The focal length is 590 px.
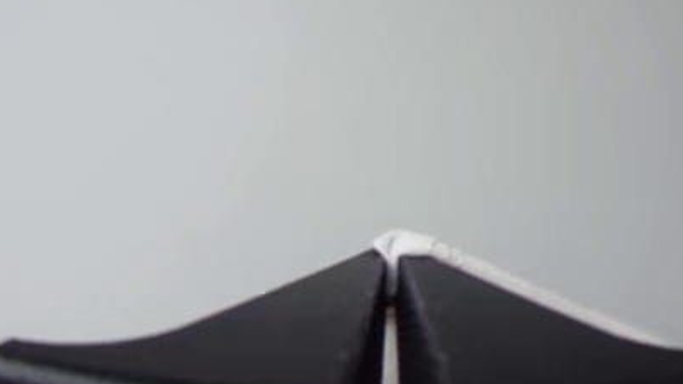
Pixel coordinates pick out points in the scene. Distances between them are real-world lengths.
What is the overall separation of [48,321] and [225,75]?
0.321m

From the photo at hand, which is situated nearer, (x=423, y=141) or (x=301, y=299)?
(x=301, y=299)

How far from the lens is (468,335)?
0.060 m

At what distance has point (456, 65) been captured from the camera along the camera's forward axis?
1.969ft

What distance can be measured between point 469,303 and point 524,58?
584 millimetres

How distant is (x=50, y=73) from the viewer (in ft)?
1.904

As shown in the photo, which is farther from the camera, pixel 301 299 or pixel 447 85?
pixel 447 85

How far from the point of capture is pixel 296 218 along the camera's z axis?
1.894 ft

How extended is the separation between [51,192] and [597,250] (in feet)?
1.898

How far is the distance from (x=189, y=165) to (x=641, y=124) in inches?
19.45

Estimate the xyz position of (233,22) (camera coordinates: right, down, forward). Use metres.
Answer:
(-0.115, -0.175, 0.594)

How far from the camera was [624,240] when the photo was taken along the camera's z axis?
590 millimetres

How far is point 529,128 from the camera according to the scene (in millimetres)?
597

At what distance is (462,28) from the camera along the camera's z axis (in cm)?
60.4

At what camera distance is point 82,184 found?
0.570 m

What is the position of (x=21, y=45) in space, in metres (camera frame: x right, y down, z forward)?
(-0.367, -0.153, 0.582)

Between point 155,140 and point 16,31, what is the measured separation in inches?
8.80

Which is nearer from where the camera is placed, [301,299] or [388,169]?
[301,299]

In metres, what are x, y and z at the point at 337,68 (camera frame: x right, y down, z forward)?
(-0.005, -0.126, 0.594)

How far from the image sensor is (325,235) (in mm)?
577

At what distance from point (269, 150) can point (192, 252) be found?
0.128 meters
